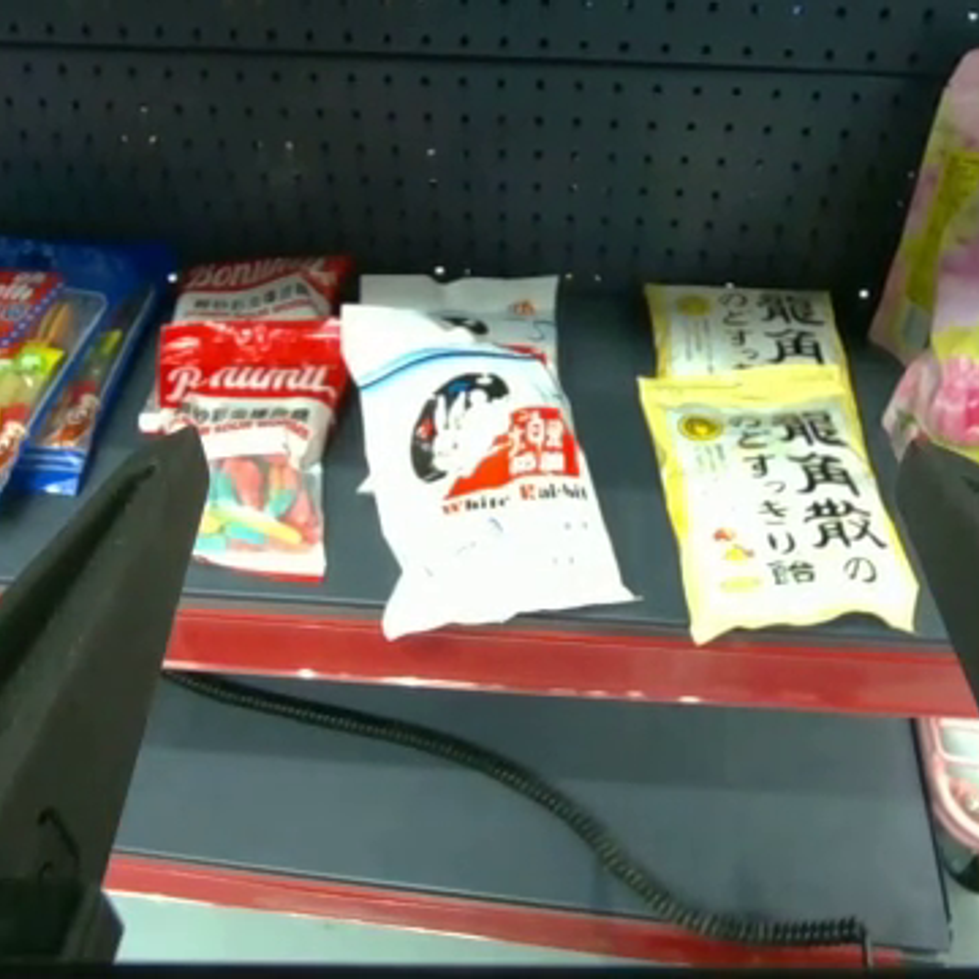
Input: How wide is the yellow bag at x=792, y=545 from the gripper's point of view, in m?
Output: 0.121 m
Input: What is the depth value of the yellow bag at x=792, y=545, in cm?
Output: 49.7 cm
